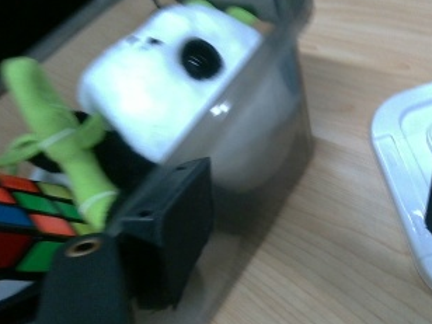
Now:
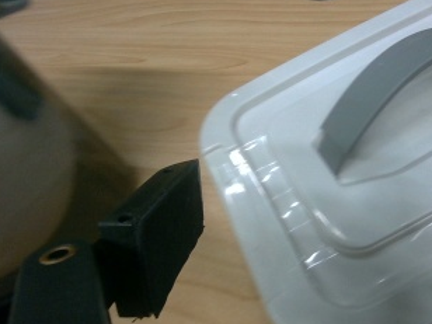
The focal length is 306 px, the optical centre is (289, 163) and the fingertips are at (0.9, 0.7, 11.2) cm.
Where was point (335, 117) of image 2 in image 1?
out of view
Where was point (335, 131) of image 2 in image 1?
out of view
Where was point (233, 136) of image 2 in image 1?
[400, 130]
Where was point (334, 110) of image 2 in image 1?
out of view
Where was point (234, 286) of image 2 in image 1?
[391, 242]
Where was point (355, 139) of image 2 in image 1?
out of view
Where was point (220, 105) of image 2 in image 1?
[390, 103]
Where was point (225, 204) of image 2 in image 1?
[388, 180]
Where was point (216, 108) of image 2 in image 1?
[386, 104]
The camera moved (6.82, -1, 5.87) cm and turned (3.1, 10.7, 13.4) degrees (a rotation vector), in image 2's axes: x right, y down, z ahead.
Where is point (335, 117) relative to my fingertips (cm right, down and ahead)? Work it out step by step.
Same point in image 1: out of view, so can't triangulate
Depth ≈ 15.9 cm
Right of the camera = (x - centre x) * depth / focal length = (335 - 289) * 15.9 / 306 = 2.4 cm
Down from the camera = (y - centre y) * depth / focal length = (117 - 163) * 15.9 / 306 = -2.4 cm
From the fingertips = (right, down, depth) - fingertips = (2.4, -2.4, 15.9) - (0.9, 0.7, 11.2) = (1.5, -3.1, 4.7) cm
Would closing now pinch that exact spot? no
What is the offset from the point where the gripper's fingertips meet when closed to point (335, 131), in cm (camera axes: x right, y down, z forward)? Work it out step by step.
Same point in image 1: out of view, so can't triangulate
Depth ≈ 15.8 cm
Right of the camera = (x - centre x) * depth / focal length = (335 - 289) * 15.8 / 306 = 2.4 cm
Down from the camera = (y - centre y) * depth / focal length = (131 - 163) * 15.8 / 306 = -1.7 cm
From the fingertips = (right, down, depth) - fingertips = (2.4, -1.7, 15.8) - (0.9, 0.7, 11.2) = (1.5, -2.4, 4.6) cm
Would closing now pinch that exact spot? no
